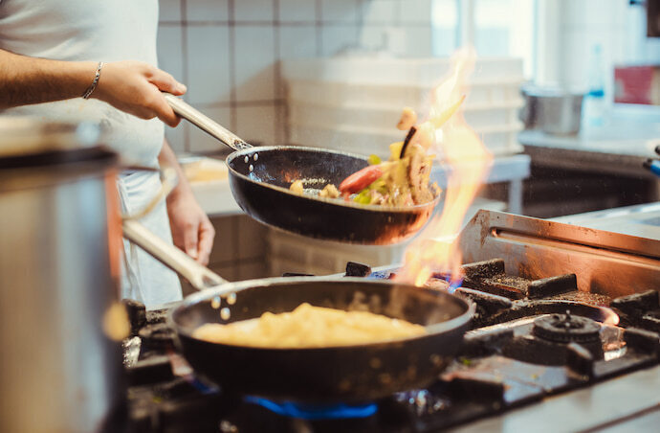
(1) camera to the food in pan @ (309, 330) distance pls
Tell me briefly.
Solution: I'd say 3.6 feet.
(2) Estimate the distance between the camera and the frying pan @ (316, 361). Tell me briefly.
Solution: About 3.5 feet.
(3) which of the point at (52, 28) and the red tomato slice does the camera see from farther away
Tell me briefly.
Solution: I'd go with the point at (52, 28).
